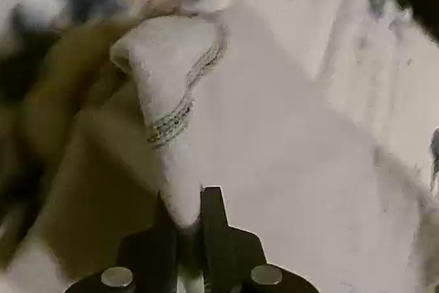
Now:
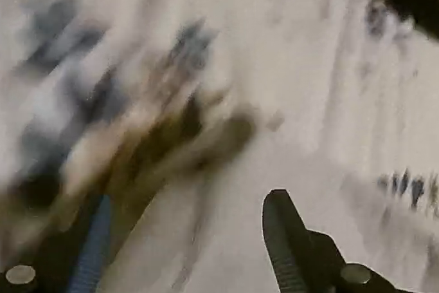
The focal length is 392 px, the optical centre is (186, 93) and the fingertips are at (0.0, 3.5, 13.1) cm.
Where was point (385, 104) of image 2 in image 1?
[378, 82]
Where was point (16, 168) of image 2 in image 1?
out of view
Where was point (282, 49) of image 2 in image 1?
out of view
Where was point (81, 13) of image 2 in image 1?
out of view
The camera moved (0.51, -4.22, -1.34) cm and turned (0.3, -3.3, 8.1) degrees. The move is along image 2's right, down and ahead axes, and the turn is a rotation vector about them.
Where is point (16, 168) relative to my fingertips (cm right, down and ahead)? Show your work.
Match in image 1: out of view, so can't triangulate
Depth ≈ 17.2 cm
Right of the camera ≈ -8.1 cm
Down from the camera ≈ 3.6 cm
Offset = (right, down, depth) - fingertips = (-8.1, 3.6, 17.2) - (0.0, 3.5, 13.1) = (-8.1, 0.1, 4.1) cm
Between the fingers? no
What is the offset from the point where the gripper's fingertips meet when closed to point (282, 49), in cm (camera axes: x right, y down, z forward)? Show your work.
Match in image 1: out of view, so can't triangulate
Depth ≈ 26.6 cm
Right of the camera ≈ 6.7 cm
Down from the camera ≈ -3.1 cm
Offset = (right, down, depth) - fingertips = (6.7, -3.1, 26.6) - (0.0, 3.5, 13.1) = (6.7, -6.6, 13.5) cm
Between the fingers? no
